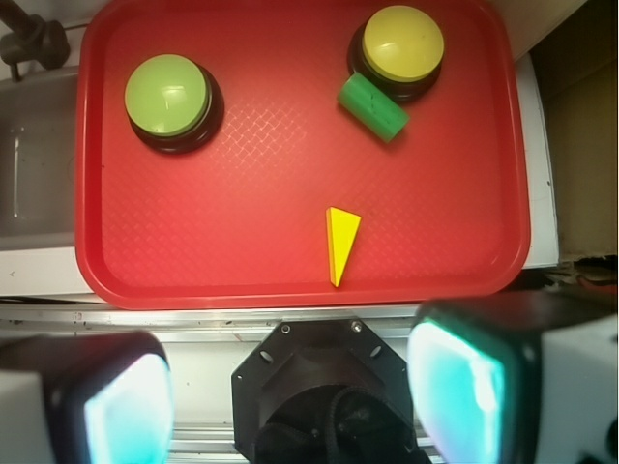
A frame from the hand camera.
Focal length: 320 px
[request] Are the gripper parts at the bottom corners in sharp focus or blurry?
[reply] Blurry
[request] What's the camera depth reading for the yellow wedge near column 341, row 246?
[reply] 28.1 cm
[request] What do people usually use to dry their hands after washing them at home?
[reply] A towel
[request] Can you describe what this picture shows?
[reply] A camera above a gripper looks down at a red tray holding two dome-topped push buttons, a green cylinder and a yellow wedge.
